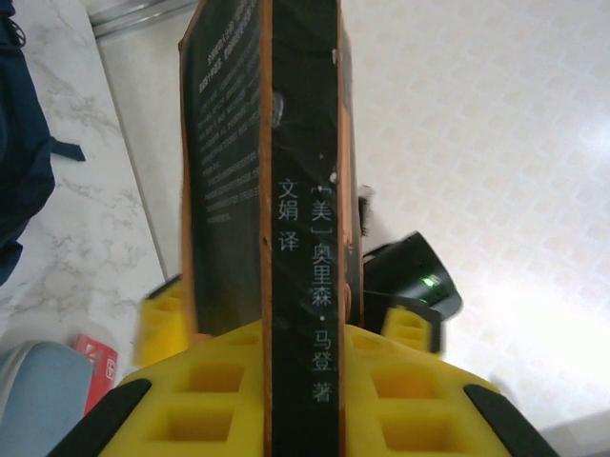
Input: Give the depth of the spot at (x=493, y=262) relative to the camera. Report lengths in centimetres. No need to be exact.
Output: 65 centimetres or so.
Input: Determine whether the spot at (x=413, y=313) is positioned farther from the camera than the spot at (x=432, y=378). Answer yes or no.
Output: yes
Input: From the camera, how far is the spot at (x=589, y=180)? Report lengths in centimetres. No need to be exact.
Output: Its depth is about 64 centimetres.
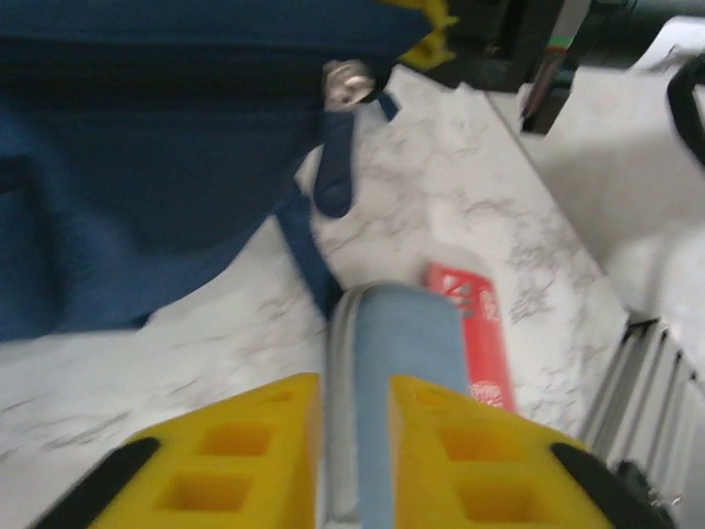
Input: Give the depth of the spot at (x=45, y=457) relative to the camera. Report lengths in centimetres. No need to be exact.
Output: 16 centimetres or so.
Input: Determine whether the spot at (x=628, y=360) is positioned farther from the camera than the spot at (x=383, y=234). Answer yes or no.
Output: yes
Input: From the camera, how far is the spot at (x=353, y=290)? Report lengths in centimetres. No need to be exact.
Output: Its depth is about 25 centimetres.
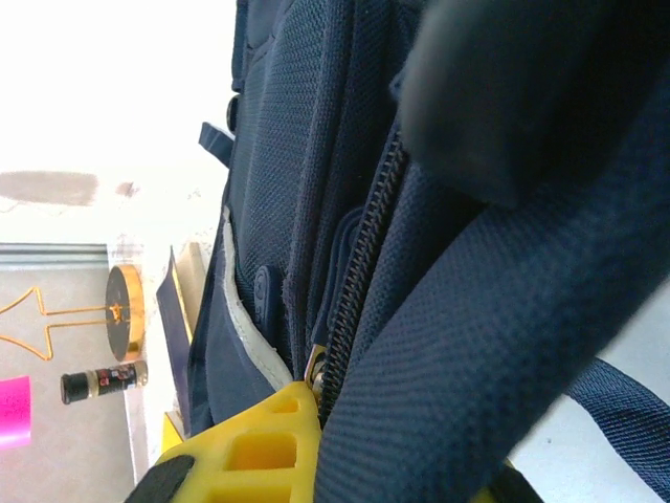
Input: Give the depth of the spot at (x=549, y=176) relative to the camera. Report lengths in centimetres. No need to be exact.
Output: 5 centimetres or so.
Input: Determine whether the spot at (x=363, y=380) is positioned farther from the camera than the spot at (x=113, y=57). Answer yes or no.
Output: no
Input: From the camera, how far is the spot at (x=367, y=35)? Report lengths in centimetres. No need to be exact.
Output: Its depth is about 8 centimetres.
